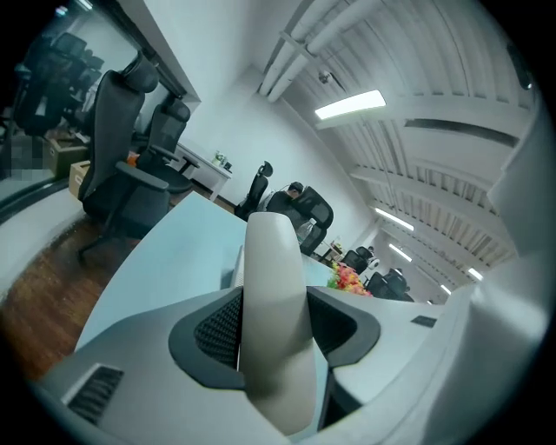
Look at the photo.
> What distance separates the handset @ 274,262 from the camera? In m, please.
0.095m
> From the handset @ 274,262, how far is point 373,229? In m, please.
5.450m
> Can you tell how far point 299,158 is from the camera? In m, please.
2.753m
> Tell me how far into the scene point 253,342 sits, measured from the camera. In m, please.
0.066m
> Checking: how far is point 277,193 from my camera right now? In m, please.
0.731m
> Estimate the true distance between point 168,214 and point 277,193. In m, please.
0.542m
